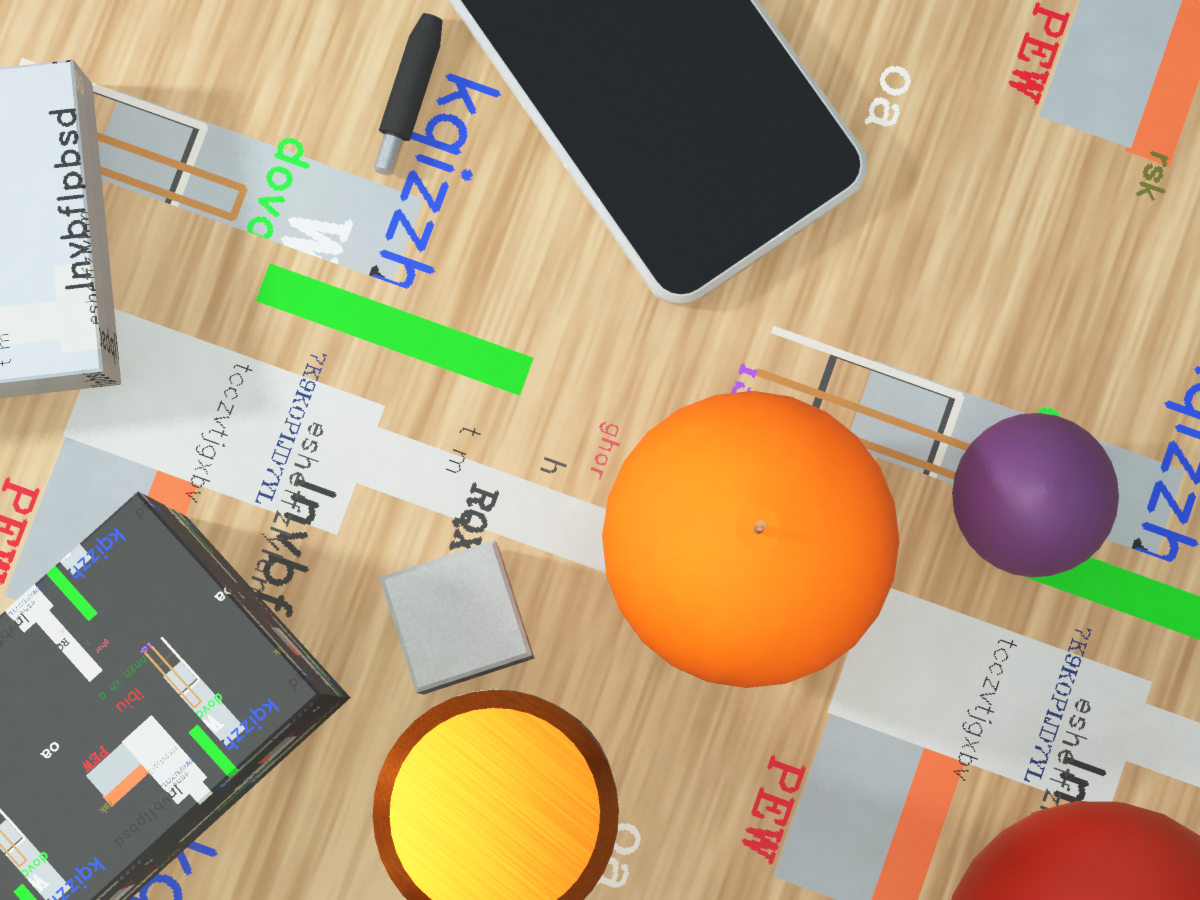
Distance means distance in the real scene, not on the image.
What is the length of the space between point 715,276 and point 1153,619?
149mm

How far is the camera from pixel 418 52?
0.695 m

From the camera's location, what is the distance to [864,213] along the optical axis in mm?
700

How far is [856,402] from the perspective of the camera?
0.694m

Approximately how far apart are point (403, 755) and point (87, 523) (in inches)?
6.88

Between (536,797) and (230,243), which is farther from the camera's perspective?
(230,243)

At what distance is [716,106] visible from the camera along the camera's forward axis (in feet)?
2.279

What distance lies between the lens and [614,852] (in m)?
0.681

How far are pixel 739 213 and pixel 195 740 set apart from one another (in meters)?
0.205

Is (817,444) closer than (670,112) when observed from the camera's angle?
Yes

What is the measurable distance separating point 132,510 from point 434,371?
4.33 inches

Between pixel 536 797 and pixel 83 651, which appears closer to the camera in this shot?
pixel 536 797

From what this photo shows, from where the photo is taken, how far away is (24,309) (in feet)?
2.196

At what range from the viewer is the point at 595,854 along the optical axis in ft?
1.802

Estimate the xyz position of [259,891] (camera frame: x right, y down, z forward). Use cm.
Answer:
(-9.0, 11.7, 68.0)

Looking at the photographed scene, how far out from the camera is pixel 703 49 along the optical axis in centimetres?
69.6

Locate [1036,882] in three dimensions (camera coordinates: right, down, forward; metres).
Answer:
(0.105, 0.104, 0.619)
